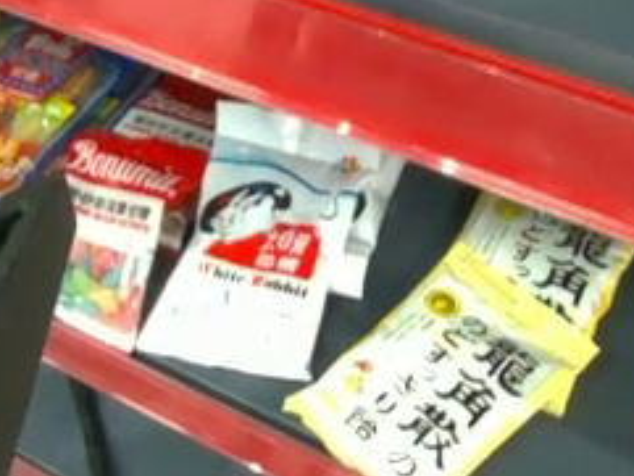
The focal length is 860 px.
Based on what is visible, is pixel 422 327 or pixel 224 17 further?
pixel 422 327

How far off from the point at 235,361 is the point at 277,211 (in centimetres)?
12.4

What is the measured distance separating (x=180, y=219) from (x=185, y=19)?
0.438 meters

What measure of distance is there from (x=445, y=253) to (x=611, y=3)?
47.5 cm

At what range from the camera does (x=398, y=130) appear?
261 mm

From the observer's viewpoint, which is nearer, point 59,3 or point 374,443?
point 59,3

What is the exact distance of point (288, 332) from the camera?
663mm

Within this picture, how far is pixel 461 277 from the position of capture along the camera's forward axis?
0.681 metres

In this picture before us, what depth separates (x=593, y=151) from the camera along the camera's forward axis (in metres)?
0.235

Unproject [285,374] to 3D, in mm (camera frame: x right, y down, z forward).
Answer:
(-26, 103, 652)

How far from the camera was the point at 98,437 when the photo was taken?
1.083 metres

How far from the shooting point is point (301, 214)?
693 millimetres

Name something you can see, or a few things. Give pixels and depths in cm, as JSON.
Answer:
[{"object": "snack packets", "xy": [469, 380], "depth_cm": 62.9}]

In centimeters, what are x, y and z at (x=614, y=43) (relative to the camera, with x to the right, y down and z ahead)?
(8.1, -5.3, 23.5)

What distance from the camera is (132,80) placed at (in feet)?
2.744

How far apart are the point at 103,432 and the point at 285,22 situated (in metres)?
0.933

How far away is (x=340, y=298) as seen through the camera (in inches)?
27.25

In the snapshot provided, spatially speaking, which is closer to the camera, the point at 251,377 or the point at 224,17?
the point at 224,17
